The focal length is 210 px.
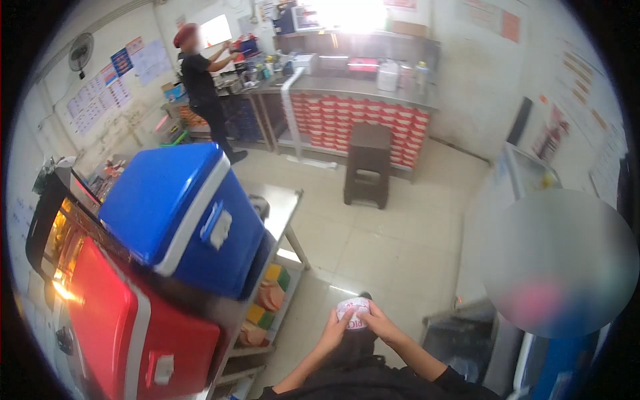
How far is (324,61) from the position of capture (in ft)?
4.940

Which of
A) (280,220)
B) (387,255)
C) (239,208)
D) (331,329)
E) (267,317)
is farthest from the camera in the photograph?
(387,255)

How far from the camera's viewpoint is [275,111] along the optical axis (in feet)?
5.933

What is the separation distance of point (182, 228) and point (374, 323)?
428 mm

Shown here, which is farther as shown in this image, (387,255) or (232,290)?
(387,255)

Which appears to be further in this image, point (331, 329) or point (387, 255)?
point (387, 255)

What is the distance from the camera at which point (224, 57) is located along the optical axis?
1440 millimetres

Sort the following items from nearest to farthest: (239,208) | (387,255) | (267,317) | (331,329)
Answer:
(331,329), (239,208), (267,317), (387,255)

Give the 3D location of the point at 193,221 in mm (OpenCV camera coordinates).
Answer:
(-260, 32, 362)

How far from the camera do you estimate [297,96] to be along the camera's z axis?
1656 mm

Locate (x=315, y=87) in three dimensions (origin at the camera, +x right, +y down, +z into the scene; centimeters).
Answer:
(-4.0, -94.0, 144.7)

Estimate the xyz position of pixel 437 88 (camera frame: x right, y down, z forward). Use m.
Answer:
(0.939, -0.937, 1.240)

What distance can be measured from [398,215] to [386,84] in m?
1.005

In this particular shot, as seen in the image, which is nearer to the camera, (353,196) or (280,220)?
(280,220)

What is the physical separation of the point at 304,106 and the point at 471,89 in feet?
4.913

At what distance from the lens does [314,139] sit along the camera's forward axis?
185.8 cm

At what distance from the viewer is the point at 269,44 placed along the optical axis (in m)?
1.597

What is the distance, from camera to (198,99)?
149.3 cm

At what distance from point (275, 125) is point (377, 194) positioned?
1.210m

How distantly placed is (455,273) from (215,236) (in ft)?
5.001

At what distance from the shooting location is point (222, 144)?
2.064m

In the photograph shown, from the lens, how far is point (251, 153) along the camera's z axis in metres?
2.230

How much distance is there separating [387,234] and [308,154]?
41.85 inches
